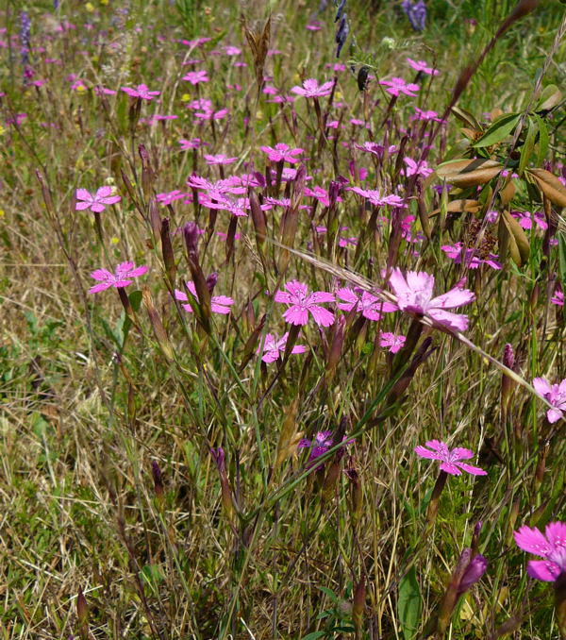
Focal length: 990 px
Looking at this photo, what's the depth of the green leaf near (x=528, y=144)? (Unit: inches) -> 14.4 inches.
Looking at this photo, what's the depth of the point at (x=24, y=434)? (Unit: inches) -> 19.6 inches.
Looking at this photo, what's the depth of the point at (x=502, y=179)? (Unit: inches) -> 15.3 inches.
